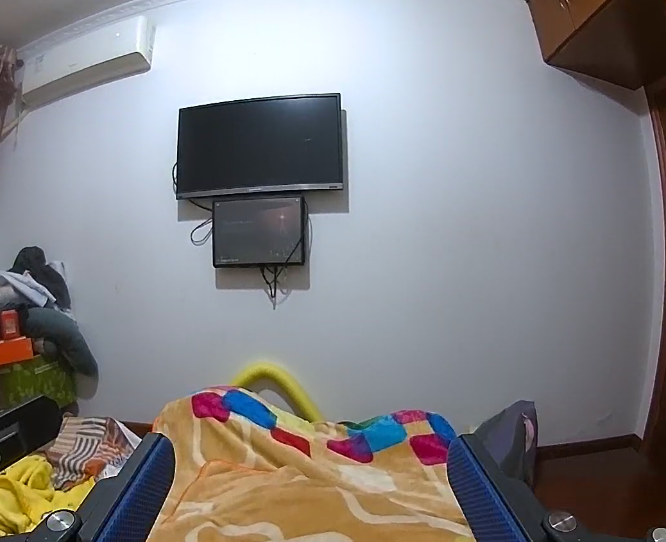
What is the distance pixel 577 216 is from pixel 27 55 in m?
3.267

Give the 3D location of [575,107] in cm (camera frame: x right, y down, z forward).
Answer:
(124.8, -89.7, 165.4)

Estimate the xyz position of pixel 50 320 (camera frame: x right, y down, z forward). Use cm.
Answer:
(-129.4, 17.8, 147.8)

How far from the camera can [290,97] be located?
1617mm

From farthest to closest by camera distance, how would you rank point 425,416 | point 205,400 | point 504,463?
point 504,463 > point 425,416 > point 205,400

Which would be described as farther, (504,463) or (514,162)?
(514,162)

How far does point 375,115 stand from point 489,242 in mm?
750

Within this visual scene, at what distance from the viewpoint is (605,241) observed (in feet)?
5.445

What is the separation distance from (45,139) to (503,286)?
2.503m

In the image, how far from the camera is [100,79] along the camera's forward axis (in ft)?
5.599

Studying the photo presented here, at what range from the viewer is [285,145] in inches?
63.79

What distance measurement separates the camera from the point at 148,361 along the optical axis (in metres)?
1.714

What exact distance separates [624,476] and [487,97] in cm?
196.6

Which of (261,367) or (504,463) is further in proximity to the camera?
(261,367)

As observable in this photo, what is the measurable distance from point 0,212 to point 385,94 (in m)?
2.213

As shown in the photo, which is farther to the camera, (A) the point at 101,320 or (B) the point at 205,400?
(A) the point at 101,320

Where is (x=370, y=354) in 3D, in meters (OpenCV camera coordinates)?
(0.165, 0.361, 1.693)

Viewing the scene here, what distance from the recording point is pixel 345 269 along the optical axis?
1.691m

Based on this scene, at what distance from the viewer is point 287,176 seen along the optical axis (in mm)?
1621

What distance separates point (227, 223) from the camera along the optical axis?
5.326ft

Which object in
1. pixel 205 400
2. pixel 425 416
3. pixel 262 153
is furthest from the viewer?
pixel 262 153

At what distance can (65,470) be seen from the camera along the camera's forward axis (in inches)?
33.66

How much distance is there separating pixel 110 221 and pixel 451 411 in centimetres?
186.6
